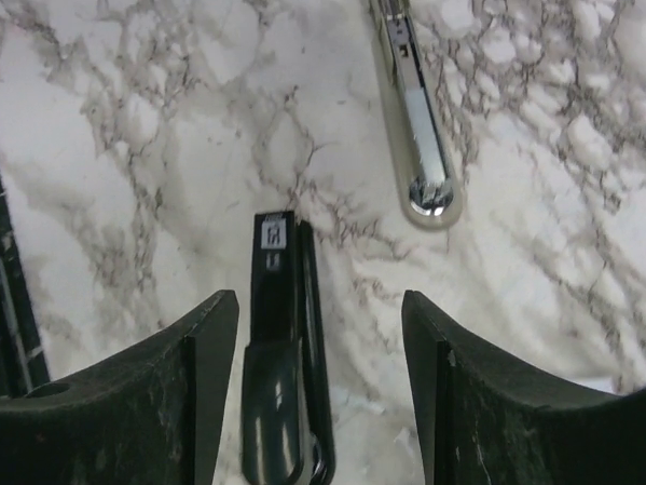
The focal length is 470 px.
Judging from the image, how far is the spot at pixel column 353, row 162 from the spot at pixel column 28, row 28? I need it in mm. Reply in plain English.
Going straight from the spot at pixel column 353, row 162 to the spot at pixel column 28, row 28 covers 303mm.
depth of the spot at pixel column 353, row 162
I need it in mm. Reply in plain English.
Relative to the camera, the spot at pixel column 353, row 162 sits at a depth of 309mm.
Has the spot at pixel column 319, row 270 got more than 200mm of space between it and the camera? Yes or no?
yes
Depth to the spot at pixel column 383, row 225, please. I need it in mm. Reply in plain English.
From where the picture was taken, the spot at pixel column 383, row 225 is about 292mm away.
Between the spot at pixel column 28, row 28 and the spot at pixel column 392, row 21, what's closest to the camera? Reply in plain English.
Between the spot at pixel column 392, row 21 and the spot at pixel column 28, row 28, the nearer to the camera turns out to be the spot at pixel column 392, row 21.
